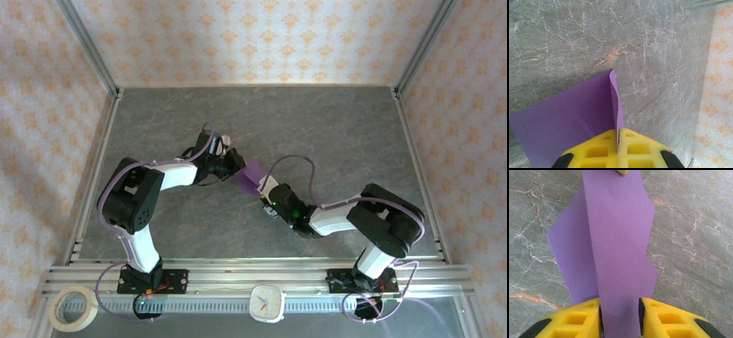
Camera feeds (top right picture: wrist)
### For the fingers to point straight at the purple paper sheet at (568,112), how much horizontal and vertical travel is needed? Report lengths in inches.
left 1.6 in, up 0.2 in

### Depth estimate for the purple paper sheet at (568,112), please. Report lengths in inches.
approx. 4.2 in

